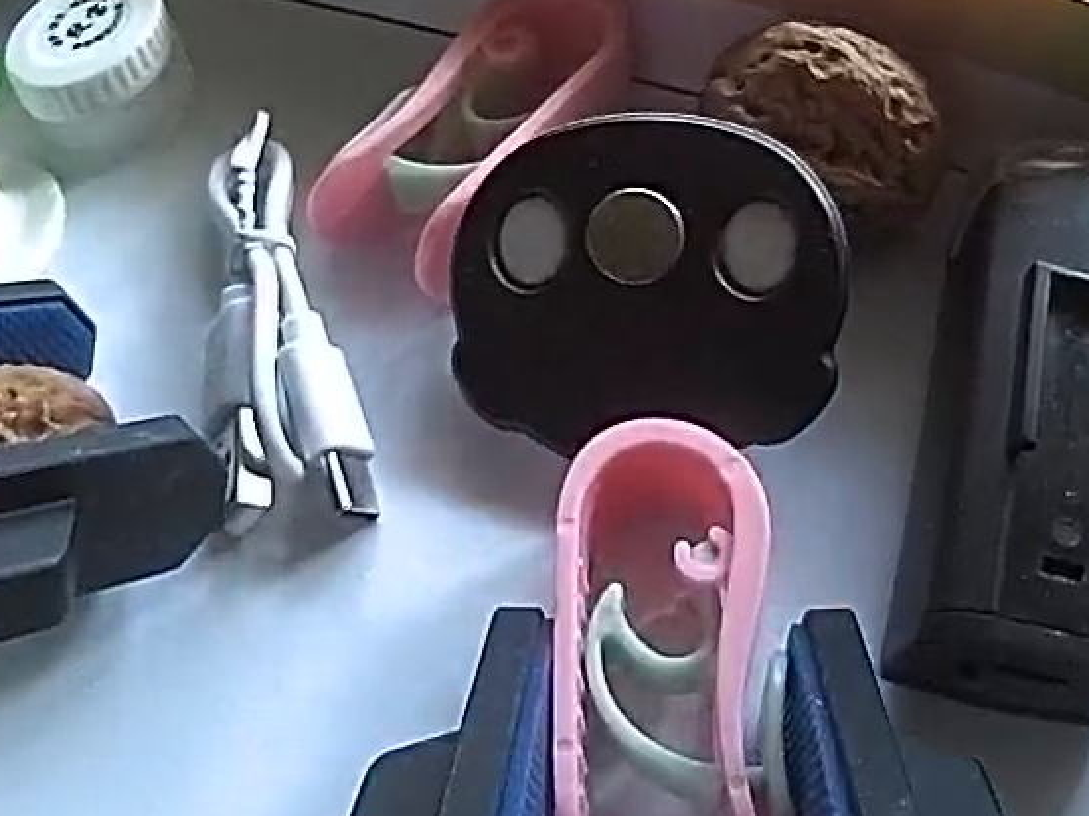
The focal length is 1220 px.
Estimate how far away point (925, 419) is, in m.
0.14
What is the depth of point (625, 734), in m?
0.11
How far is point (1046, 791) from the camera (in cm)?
12.1
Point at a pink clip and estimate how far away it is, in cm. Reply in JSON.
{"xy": [542, 54], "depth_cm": 16.3}
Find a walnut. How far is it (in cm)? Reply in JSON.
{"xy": [838, 99], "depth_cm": 14.1}
